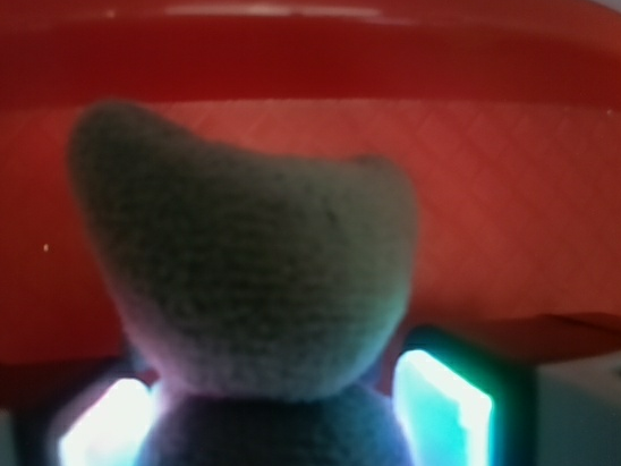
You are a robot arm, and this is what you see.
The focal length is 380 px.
**Is point (31, 52) further back in the scene than point (437, 201)?**
no

**Give me the range from the camera to point (60, 86). [m]**
about 0.068 m

**Say the depth of point (1, 116). [m]**
about 0.067 m

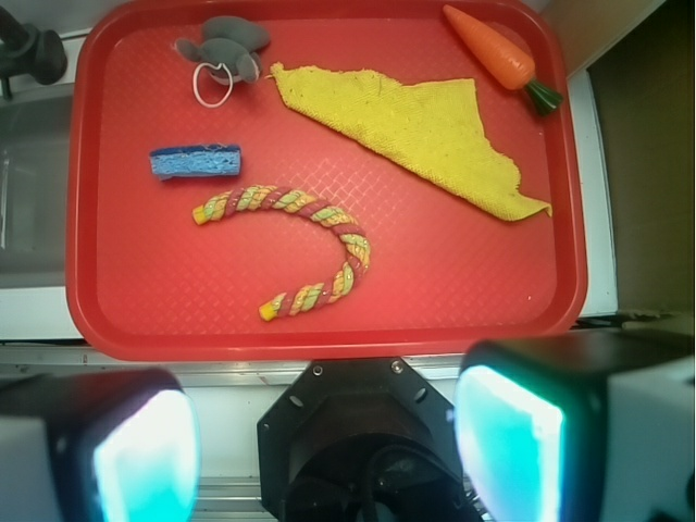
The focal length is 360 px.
**Give me the range from the camera to point (464, 131). [m]**
about 0.285 m

**Say the depth of point (413, 342). [m]**
about 0.266 m

